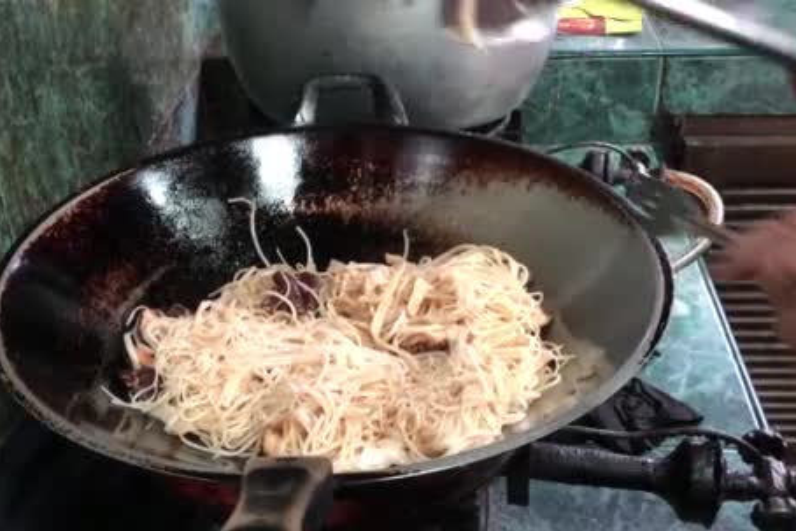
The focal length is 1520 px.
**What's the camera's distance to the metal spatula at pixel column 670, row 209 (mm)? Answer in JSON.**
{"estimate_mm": 839}

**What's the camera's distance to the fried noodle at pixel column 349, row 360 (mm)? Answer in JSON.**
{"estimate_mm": 835}

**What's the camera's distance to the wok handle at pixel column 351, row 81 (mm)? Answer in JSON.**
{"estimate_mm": 952}

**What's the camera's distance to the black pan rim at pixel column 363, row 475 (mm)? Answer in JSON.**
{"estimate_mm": 667}

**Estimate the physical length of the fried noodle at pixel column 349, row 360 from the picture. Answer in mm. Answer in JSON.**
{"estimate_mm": 234}

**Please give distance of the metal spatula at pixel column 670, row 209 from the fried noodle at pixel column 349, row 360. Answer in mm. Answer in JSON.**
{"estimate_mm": 195}

